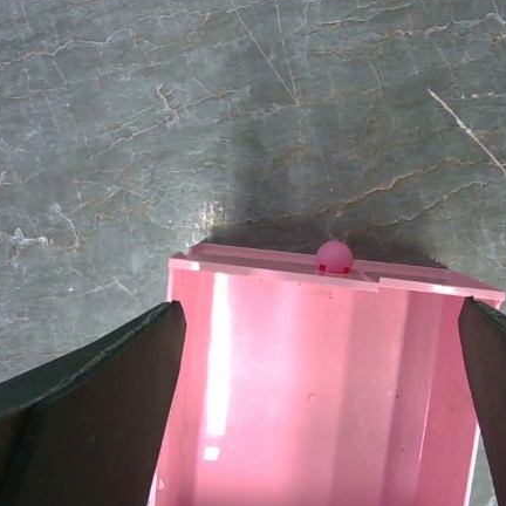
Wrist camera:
Give me the depth of the pink tray near (321, 432). I need it in inches.
Answer: 11.8
